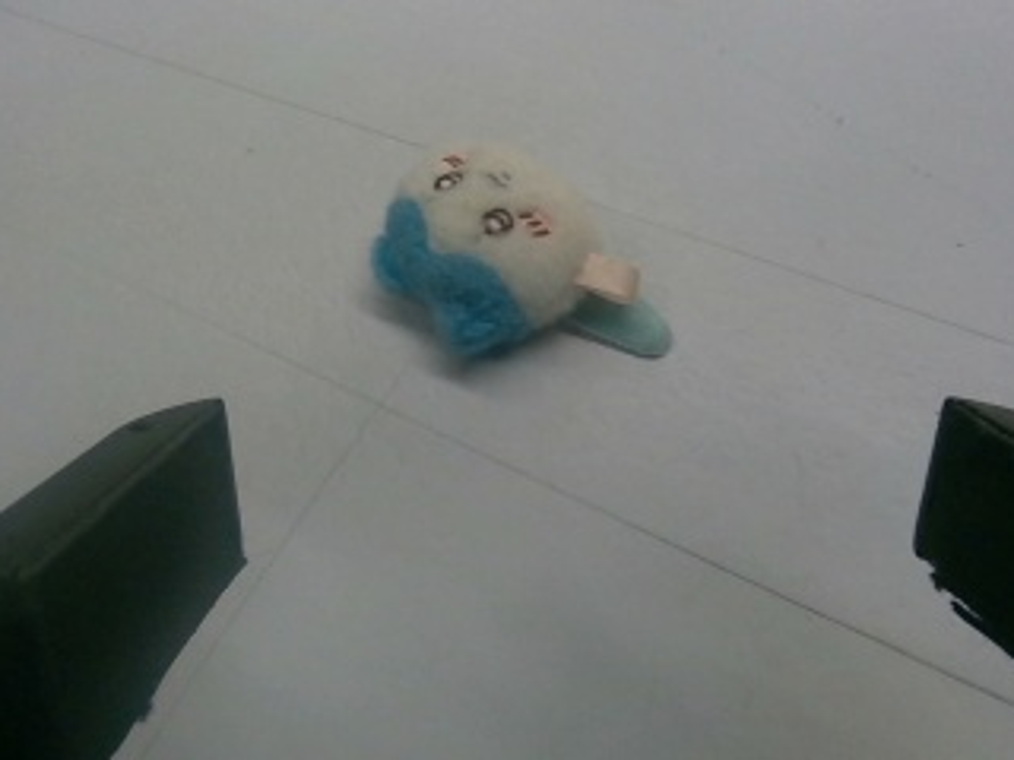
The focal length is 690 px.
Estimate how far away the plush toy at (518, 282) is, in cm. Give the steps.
Actual size: about 5.3 cm
Endpoints: (456, 351), (588, 206)
Size in the image = sqrt((588 - 456)^2 + (351 - 206)^2) = 196 px
Depth = focal length * actual size / size in the image = 690 * 5.3 / 196 = 18.7 cm
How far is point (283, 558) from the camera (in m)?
0.17
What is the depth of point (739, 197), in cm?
22.0
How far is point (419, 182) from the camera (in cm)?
19.0
